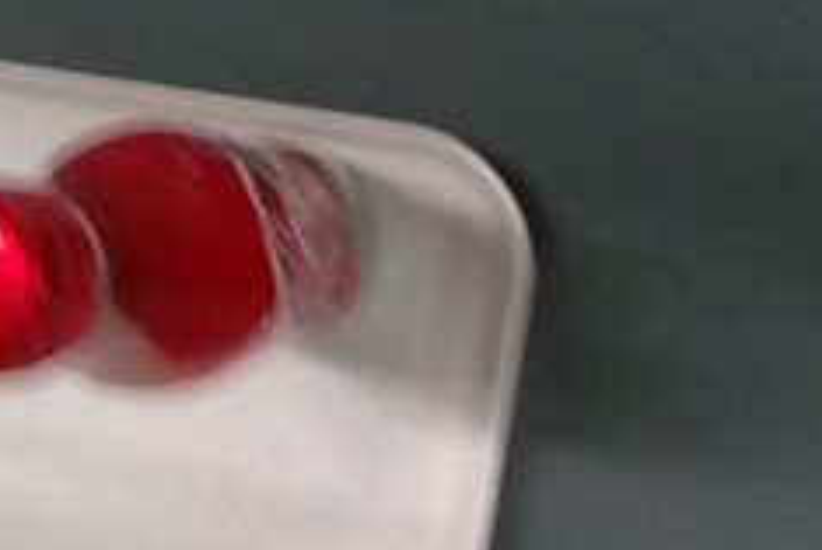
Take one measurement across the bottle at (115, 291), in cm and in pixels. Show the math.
Physical size ≈ 4.8 cm
Edges: (94, 138), (129, 384)
Apparent size = √((129 − 94)² + (384 − 138)²) = 248 px
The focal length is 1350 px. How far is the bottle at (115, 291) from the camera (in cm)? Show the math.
Distance from the camera = focal length × physical size / apparent size = 1350 × 4.8 / 248 = 26.1 cm
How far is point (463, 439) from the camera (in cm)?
36.7
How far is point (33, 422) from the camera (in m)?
0.38
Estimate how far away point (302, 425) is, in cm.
37.1
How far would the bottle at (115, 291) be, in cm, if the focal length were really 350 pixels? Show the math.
Distance from the camera = focal length × physical size / apparent size = 350 × 4.8 / 248 = 6.8 cm
